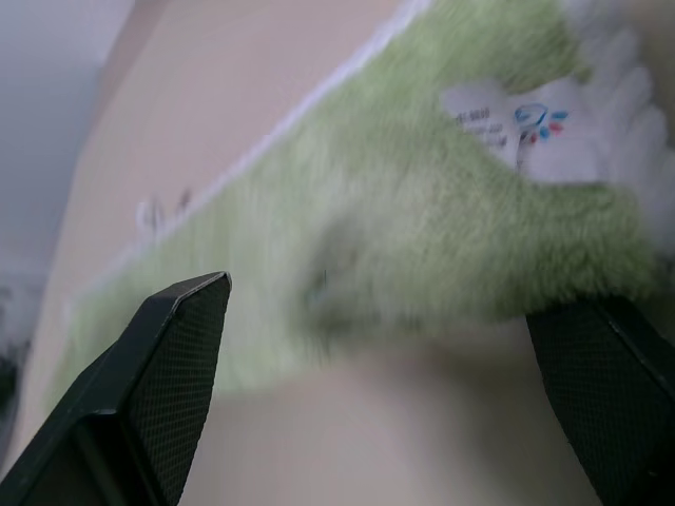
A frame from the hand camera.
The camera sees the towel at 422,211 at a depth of 0.092 m.
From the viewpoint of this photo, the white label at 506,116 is 0.086 m away.
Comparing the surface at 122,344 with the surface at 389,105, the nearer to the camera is the surface at 122,344.
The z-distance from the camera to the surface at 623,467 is 0.063 m.
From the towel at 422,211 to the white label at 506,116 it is 0.026 m.
